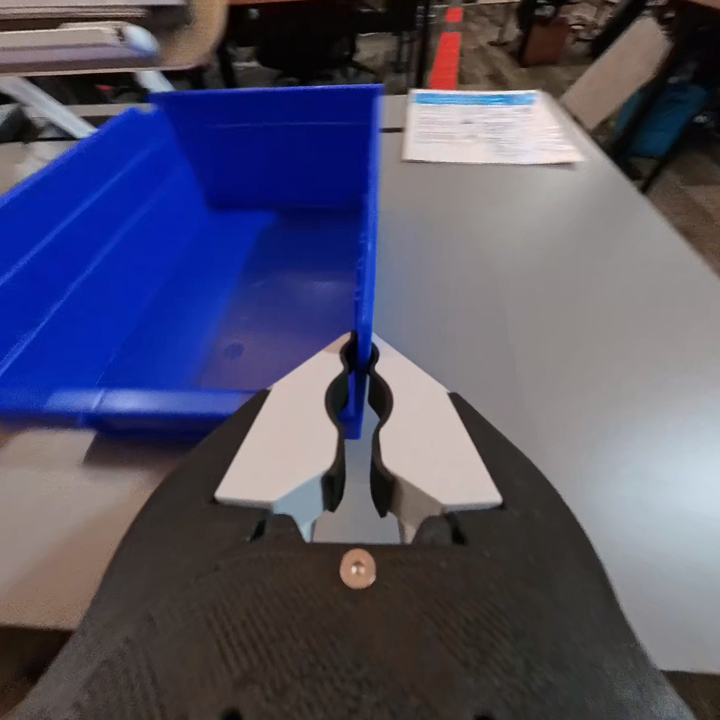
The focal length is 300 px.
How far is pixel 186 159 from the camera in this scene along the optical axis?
0.998ft

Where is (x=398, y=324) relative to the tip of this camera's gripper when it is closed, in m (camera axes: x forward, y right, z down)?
(0.088, 0.030, -0.014)

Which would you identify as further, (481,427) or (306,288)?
(306,288)

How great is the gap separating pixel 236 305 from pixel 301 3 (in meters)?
1.786

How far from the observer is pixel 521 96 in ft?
1.718

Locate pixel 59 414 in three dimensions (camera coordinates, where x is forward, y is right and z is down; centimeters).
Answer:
(14.1, -14.0, 2.6)

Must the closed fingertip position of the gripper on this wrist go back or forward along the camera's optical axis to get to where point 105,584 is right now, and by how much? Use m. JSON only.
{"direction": "back", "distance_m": 0.101}

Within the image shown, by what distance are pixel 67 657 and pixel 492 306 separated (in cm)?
26.9

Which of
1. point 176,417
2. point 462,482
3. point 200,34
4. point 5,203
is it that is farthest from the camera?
point 200,34

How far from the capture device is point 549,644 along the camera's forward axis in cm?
4.2

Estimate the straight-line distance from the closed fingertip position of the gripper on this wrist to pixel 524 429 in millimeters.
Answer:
123

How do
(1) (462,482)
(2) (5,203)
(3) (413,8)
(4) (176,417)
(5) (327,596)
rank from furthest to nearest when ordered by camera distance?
(3) (413,8) → (2) (5,203) → (4) (176,417) → (1) (462,482) → (5) (327,596)

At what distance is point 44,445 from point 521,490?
0.891 ft

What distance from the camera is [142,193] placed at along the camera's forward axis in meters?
0.256

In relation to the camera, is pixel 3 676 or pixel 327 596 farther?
pixel 3 676

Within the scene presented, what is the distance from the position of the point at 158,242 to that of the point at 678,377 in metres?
0.419

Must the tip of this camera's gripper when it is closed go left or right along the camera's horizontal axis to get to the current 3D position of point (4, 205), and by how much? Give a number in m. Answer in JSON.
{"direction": "left", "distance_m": 0.199}

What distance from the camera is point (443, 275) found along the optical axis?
272mm

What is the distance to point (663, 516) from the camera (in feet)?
0.518

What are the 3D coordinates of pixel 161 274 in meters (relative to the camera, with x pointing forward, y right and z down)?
(0.274, -0.180, -0.078)

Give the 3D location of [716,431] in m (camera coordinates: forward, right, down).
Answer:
(0.182, 0.215, 0.043)

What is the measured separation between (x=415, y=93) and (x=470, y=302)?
52.7 cm

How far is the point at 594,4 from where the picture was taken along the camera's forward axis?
3.901m

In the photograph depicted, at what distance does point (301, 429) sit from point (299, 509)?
2.0 centimetres

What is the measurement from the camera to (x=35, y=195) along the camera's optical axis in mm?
184

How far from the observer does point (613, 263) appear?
0.271 m

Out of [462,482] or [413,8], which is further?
[413,8]
